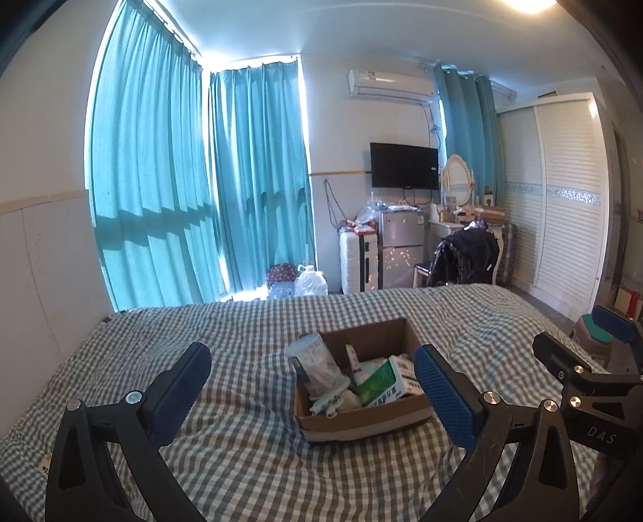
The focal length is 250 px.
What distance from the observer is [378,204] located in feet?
6.717

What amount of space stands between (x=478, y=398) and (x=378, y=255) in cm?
200.9

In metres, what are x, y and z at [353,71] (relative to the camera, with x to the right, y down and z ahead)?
(0.371, -1.875, 1.674)

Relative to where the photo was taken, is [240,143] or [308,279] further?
[240,143]

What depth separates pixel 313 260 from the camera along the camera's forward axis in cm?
245.2

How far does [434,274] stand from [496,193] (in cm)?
184.0

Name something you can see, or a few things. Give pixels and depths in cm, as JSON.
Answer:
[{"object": "checkered bed", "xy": [241, 442], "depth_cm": 30.2}, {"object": "cardboard box", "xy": [362, 422], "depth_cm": 30.7}]

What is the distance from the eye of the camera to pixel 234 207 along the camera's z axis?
223.4cm

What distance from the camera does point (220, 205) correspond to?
2.188 meters

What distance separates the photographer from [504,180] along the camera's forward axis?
206.5 cm

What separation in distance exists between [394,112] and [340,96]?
0.538 metres

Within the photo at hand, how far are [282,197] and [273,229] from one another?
33.1 cm

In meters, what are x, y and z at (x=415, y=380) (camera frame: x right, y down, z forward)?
(0.156, 0.160, 0.330)

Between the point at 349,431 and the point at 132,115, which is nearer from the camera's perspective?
the point at 349,431

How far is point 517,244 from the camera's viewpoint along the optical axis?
204.0 cm

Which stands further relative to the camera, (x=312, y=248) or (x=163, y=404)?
(x=312, y=248)

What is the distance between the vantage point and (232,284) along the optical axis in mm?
2422

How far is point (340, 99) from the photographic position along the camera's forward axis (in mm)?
1894
